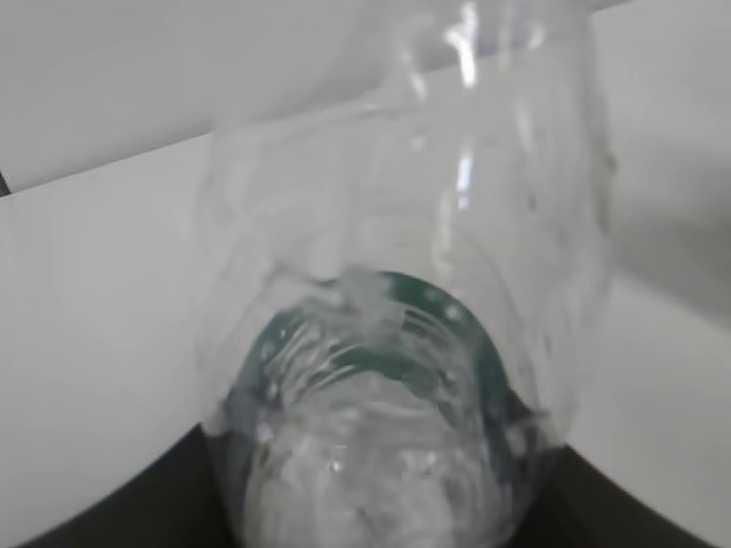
**Which is the far one, the spot at pixel (677,113) or the spot at pixel (30,308)?**
spot at pixel (677,113)

**What distance is the spot at pixel (620,524) from the camera at (mm)? Number only.**
70

**How far does the spot at pixel (216,457) lie from the point of view of this shot (mm)? Number only.**
85

**Could you tell me how far apart the spot at pixel (626,448) and the spot at pixel (687,375) really are (mm)? Number only.**
52

**Work out how far the spot at pixel (216,457) is from the spot at pixel (620,524). In mm, please. Number only.**
56

